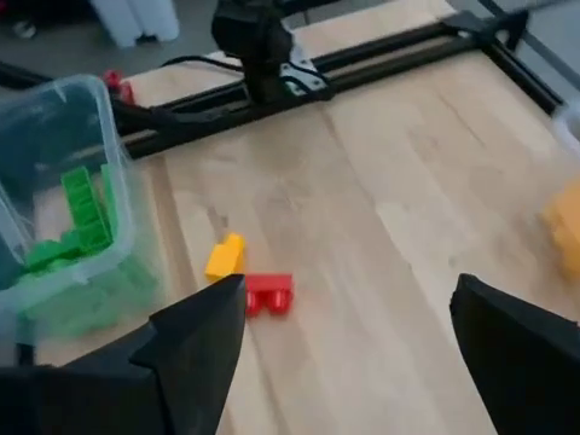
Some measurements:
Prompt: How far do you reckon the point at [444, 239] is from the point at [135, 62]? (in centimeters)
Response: 213.2 centimetres.

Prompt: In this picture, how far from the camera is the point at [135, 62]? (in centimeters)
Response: 213.7 centimetres.

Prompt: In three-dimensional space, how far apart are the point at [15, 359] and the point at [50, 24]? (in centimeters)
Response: 257.8 centimetres.

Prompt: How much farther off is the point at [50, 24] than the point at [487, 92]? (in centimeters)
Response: 179.6 centimetres.

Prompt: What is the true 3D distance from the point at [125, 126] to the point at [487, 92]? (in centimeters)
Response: 54.6 centimetres.

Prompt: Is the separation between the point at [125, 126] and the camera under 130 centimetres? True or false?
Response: True.

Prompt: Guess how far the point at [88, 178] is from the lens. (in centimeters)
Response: 52.3 centimetres.

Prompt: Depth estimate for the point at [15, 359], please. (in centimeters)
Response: 44.1 centimetres.

